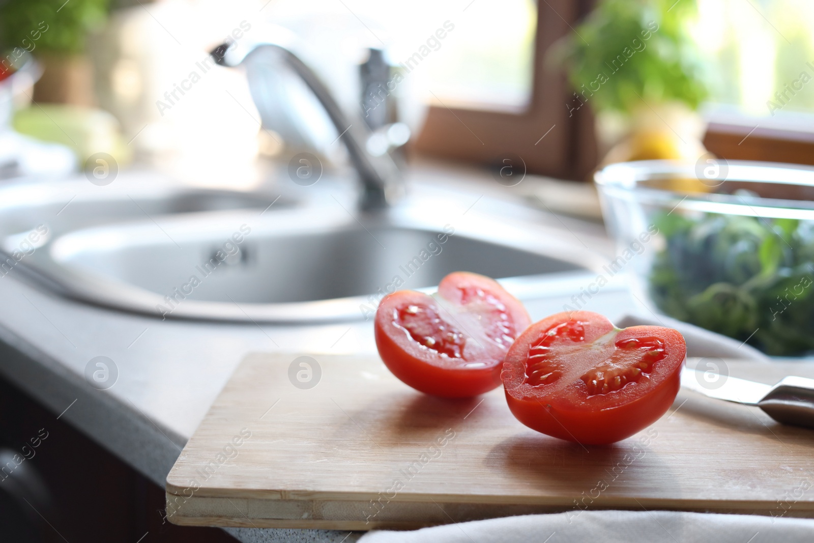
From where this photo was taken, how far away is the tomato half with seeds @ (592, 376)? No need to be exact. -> approximately 0.59 m
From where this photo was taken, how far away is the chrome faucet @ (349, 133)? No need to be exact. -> approximately 1.05 m
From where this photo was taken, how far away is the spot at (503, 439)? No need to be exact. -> approximately 0.60 m
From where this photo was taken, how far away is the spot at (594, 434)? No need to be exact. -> approximately 0.59 m
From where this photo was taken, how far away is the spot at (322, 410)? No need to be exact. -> approximately 0.63 m
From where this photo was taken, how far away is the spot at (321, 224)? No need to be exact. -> approximately 1.07 m
